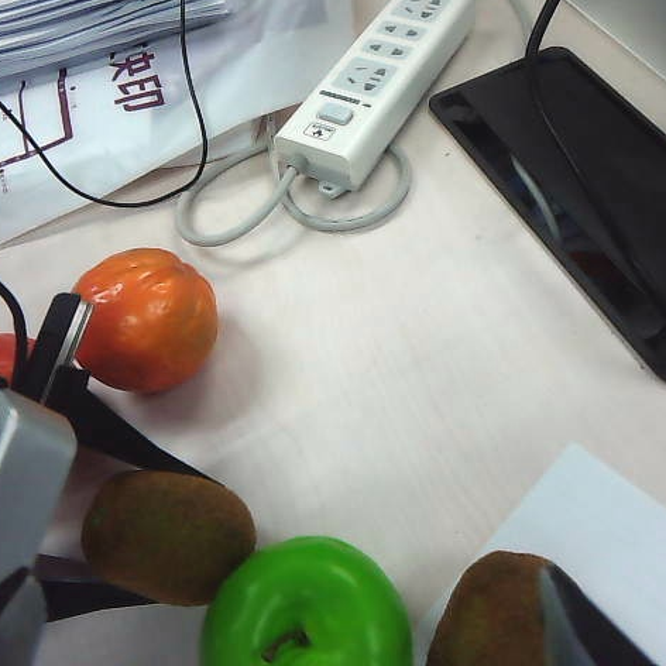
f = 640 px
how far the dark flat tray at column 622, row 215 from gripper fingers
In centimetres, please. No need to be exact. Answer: The dark flat tray at column 622, row 215 sits 35 centimetres from the gripper's fingertips.
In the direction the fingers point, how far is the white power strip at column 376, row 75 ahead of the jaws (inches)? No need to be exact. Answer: Counting only the direction the gripper points, the white power strip at column 376, row 75 is ahead of the jaw tips by 15 inches.
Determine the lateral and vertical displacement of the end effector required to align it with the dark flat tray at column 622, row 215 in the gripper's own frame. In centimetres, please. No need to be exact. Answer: Aligning the claw with the dark flat tray at column 622, row 215 in the gripper's own frame takes 16 centimetres right and 6 centimetres down.
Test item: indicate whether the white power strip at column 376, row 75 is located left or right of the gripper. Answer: To reach the white power strip at column 376, row 75, the hand has to go right.
